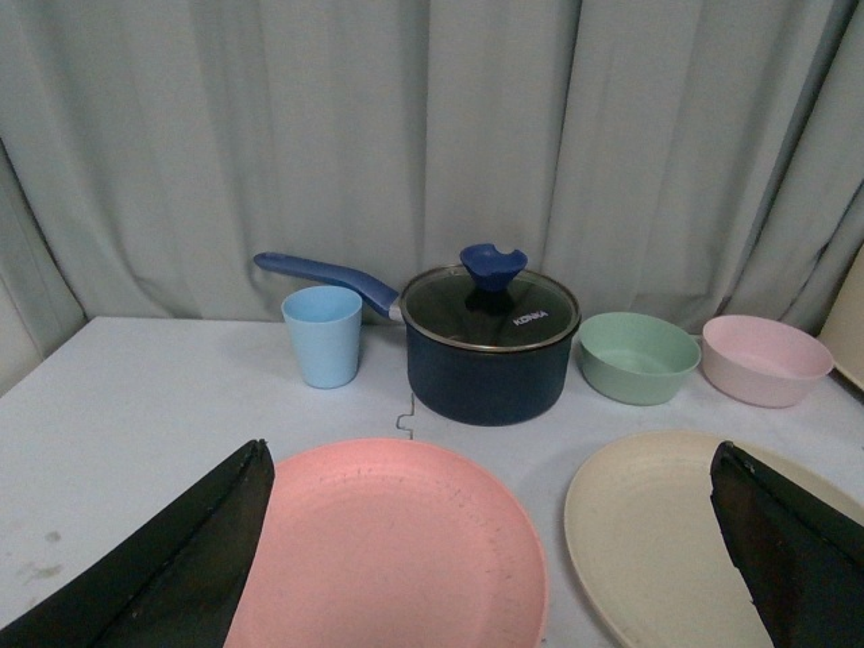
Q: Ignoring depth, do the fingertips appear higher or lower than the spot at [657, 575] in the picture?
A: Higher
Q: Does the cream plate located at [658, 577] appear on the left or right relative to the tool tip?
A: Right
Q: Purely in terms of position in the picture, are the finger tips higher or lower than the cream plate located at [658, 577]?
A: Higher
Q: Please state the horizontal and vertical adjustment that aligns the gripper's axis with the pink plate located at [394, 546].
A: 3.5cm to the left and 25.6cm down
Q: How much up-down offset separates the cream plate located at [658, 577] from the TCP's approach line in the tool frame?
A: 25.7cm down
